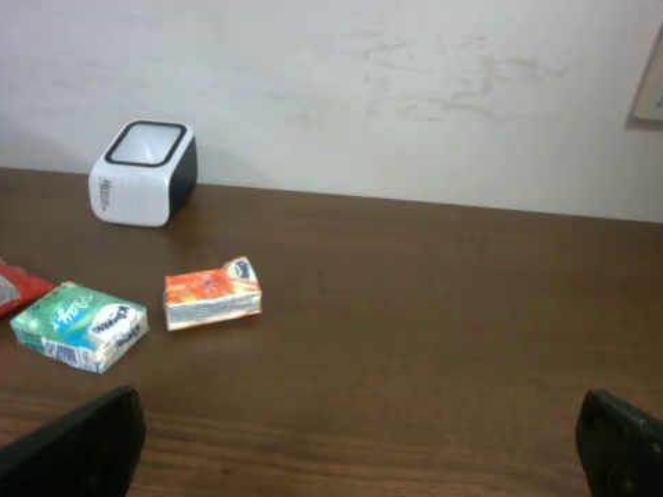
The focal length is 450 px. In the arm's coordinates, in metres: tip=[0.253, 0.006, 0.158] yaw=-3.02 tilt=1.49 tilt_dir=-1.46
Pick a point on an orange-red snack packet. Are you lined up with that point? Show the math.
Orange-red snack packet: pixel (213, 296)
Where the gripper would land if it went straight down: below the image
Error right in the image ≈ -0.106 m
Error up in the image ≈ 0.226 m
Image right, in the arm's axes = (cos(yaw), sin(yaw)) = (cos(-3.02), sin(-3.02)) = (-0.993, -0.121)
Image up, in the arm's axes = (-sin(yaw), cos(yaw)) = (0.121, -0.993)
Move = error right · image right + error up · image up = -0.106 · (-0.993, -0.121) + 0.226 · (0.121, -0.993) = (0.133, -0.212) m
New position = tip + move = (0.253, 0.006) + (0.133, -0.212) = (0.386, -0.206) m
Length of the move = √(0.133² + (-0.212)²) = 0.250 m
Lined up (within 0.02 m)? 0.250 ≥ 0.02, so no
